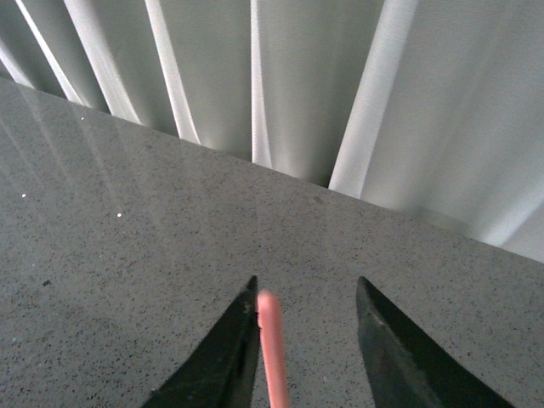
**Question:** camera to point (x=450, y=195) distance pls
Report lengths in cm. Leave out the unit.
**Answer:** 42

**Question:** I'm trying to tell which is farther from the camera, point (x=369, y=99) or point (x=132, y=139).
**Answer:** point (x=132, y=139)

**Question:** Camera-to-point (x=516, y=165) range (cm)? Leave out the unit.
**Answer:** 35

